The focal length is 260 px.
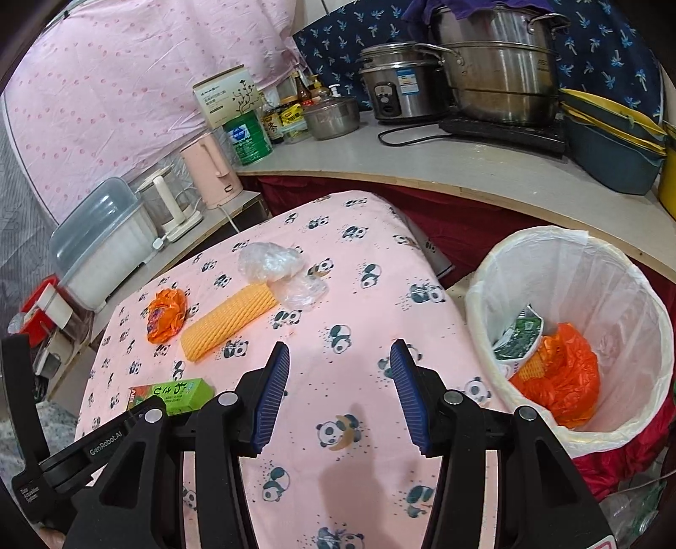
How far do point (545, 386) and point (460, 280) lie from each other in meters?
0.38

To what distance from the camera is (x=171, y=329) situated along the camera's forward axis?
0.34 meters

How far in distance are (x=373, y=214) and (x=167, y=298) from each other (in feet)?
1.19

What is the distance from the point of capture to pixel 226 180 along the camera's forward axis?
2.457 ft

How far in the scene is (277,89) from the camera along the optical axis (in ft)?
3.21

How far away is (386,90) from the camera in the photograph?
560 mm

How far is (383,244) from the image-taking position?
0.31 m

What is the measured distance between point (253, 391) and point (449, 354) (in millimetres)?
164

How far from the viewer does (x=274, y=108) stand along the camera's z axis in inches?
34.76

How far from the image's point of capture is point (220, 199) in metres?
0.77

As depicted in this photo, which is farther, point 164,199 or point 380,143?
point 164,199

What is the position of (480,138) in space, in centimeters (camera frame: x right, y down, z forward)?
(30.0, -31.0, 43.8)

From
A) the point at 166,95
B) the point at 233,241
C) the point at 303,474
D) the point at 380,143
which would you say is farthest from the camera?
the point at 166,95

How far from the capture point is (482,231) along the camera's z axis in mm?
434

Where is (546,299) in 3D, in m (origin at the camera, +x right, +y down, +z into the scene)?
(0.294, 0.022, 0.287)

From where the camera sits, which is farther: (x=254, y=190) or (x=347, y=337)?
(x=254, y=190)

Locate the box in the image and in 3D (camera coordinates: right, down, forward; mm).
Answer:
(178, 395), at (-169, 116, 218)

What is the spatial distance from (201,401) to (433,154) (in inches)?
20.62

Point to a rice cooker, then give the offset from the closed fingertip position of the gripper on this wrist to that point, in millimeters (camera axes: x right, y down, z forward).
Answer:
(397, 89), offset (155, -559, 419)

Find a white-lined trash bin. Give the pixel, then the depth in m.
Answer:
[528,262], 0.260 m
